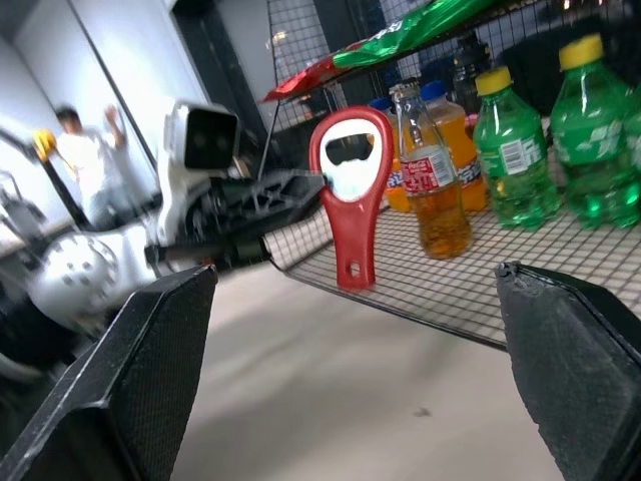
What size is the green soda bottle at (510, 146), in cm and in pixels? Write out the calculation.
Actual size ~ 15.5 cm
Edges: (492, 70), (531, 229)
Apparent size = sqrt((531 - 492)**2 + (229 - 70)**2) = 164 px
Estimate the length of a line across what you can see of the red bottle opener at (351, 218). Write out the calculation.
Actual size ~ 9.5 cm
Edges: (351, 107), (351, 289)
Apparent size = 289 - 107 = 182 px
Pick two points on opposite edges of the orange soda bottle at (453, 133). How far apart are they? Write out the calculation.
Actual size ~ 15.6 cm
Edges: (434, 81), (482, 208)
Apparent size = sqrt((482 - 434)**2 + (208 - 81)**2) = 136 px
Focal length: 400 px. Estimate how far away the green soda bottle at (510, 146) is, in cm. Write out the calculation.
Distance from the camera = focal length * actual size / apparent size = 400 * 15.5 / 164 = 37.8 cm
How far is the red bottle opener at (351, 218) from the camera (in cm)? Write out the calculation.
Distance from the camera = focal length * actual size / apparent size = 400 * 9.5 / 182 = 20.9 cm
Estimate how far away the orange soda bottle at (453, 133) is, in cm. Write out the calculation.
Distance from the camera = focal length * actual size / apparent size = 400 * 15.6 / 136 = 45.9 cm
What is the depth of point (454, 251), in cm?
39.2
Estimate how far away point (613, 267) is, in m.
0.299
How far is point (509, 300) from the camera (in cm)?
9.3
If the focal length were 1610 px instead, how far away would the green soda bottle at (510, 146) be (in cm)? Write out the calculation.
Distance from the camera = focal length * actual size / apparent size = 1610 * 15.5 / 164 = 152.2 cm
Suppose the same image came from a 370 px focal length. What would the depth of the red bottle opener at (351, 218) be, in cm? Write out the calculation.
Distance from the camera = focal length * actual size / apparent size = 370 * 9.5 / 182 = 19.3 cm
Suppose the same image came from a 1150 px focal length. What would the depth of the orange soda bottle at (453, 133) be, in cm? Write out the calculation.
Distance from the camera = focal length * actual size / apparent size = 1150 * 15.6 / 136 = 131.9 cm
